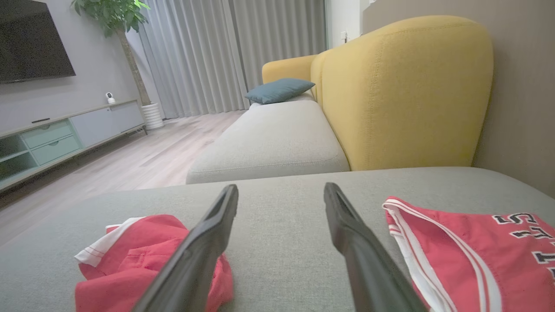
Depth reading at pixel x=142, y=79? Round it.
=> Close to 3.4 m.
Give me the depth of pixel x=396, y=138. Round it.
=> Roughly 0.5 m.
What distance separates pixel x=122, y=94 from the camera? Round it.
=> It's about 2.9 m away.
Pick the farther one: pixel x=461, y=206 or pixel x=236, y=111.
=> I think pixel x=236, y=111.
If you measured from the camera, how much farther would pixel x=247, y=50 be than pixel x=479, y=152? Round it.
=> Pixel x=247, y=50 is farther by 2.9 m.
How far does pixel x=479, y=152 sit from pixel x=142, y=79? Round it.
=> ~4.3 m
